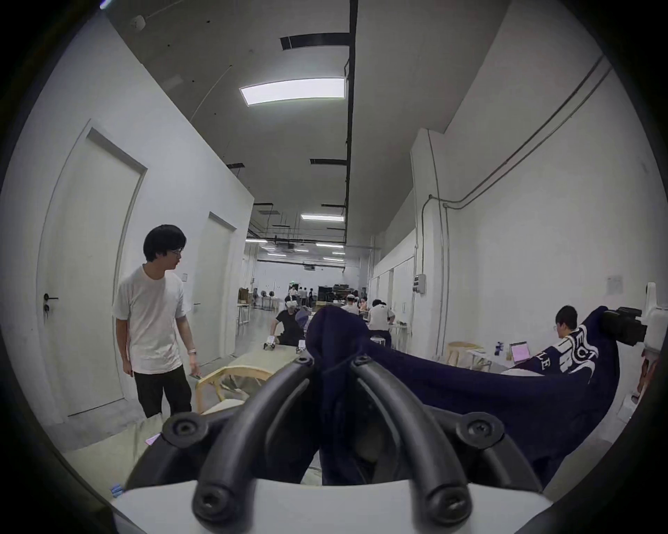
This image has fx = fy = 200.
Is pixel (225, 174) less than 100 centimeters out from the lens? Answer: No.
